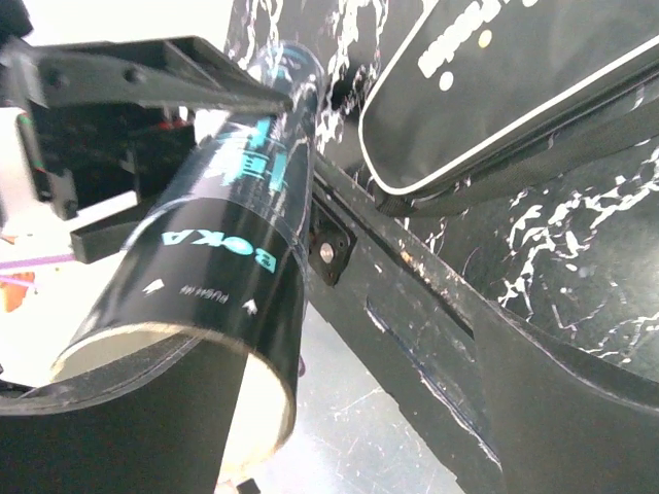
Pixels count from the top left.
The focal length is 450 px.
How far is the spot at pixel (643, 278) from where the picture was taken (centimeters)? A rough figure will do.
Roughly 25 cm.
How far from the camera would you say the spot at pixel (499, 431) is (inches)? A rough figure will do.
Roughly 5 in.
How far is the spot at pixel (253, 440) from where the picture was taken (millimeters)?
Roughly 130 mm.
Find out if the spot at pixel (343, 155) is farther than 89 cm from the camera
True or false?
False.
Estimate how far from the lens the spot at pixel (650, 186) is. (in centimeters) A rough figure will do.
Roughly 24 cm.
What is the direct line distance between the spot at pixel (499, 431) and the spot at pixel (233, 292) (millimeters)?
Roughly 83 mm.
